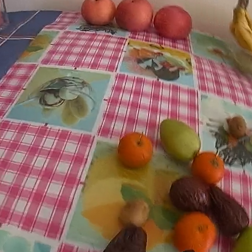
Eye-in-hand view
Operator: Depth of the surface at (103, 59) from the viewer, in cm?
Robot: 35.9
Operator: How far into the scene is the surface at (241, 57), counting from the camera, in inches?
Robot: 14.8
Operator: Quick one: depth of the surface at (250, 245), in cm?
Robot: 16.6
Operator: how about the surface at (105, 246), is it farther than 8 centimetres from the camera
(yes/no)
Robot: Yes
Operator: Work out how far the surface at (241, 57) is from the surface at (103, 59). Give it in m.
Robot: 0.243
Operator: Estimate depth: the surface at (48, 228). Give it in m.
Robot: 0.183
